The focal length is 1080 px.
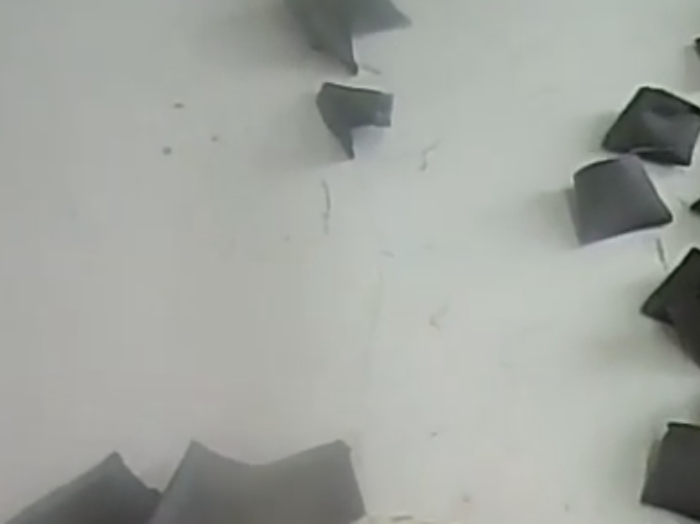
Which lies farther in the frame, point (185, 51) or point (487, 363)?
point (185, 51)

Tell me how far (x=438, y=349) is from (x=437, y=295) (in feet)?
0.098

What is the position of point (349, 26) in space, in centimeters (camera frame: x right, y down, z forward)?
(0.0, -13.2, 60.4)

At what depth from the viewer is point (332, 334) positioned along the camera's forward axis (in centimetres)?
49.9

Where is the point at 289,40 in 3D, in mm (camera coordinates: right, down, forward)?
(-34, -124, 604)

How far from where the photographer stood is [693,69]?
1.911ft

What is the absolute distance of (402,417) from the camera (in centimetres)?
47.2

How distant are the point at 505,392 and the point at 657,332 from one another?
79 mm

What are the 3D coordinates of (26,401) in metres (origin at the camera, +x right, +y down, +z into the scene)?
(-0.144, 0.062, 0.489)

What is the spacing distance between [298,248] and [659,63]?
0.227 m

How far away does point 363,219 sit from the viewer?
53.7 cm

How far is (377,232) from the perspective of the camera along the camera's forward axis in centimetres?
53.2

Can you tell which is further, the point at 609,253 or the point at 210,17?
the point at 210,17

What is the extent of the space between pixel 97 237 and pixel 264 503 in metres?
0.178

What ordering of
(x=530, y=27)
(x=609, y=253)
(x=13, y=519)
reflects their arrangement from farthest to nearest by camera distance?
(x=530, y=27), (x=609, y=253), (x=13, y=519)

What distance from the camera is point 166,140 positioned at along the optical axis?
1.886 ft

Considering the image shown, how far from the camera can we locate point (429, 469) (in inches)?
18.06

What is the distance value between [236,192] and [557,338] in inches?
7.05

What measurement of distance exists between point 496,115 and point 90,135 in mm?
219

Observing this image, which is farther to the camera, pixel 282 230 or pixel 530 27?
pixel 530 27

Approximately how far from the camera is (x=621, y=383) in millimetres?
476

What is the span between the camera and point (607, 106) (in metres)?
0.568

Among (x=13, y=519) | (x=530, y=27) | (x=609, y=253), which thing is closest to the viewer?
(x=13, y=519)
